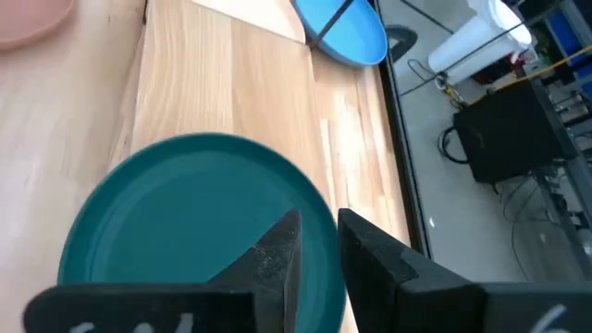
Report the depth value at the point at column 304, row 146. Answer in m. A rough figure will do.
~0.34m.
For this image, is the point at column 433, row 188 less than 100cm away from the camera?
Nope.
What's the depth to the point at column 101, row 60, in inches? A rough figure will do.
~12in.
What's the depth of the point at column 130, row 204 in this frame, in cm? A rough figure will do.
~20cm.
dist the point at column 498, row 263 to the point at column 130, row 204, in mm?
~2441mm.
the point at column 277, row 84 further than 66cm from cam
Nope.
